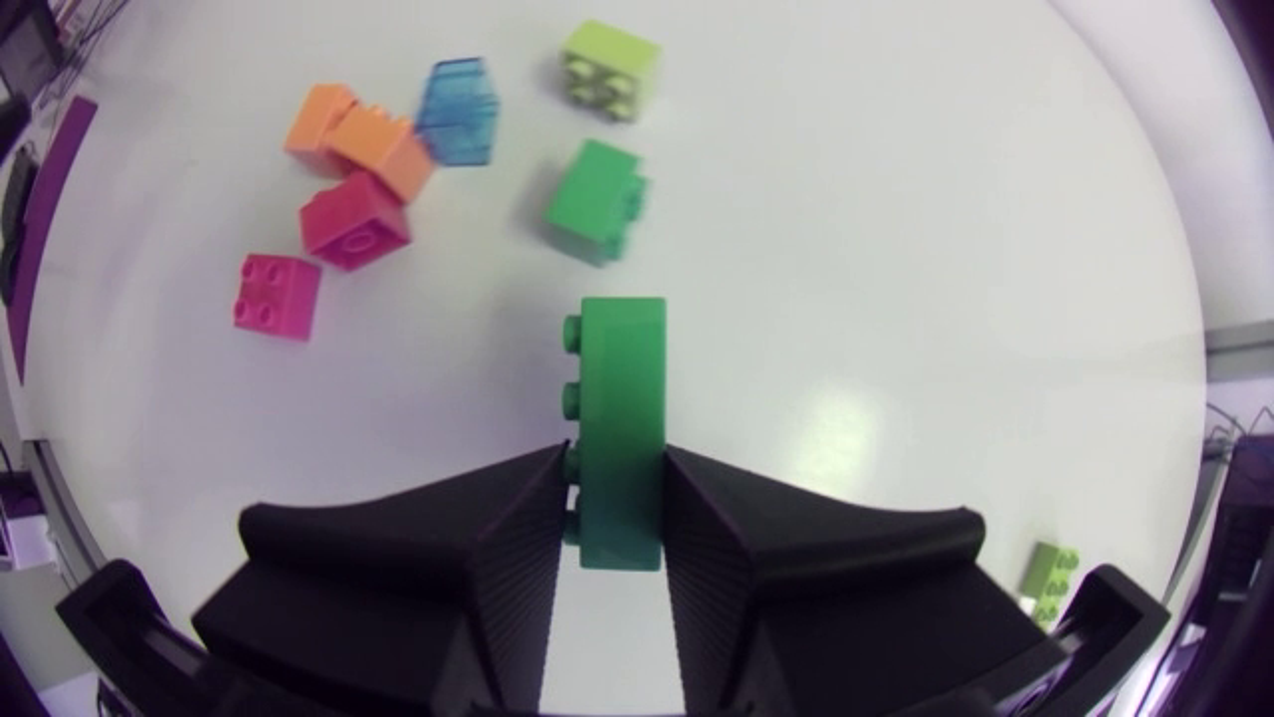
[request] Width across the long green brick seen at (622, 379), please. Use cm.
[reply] 1.9
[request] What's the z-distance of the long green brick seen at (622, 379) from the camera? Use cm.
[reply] 10.2
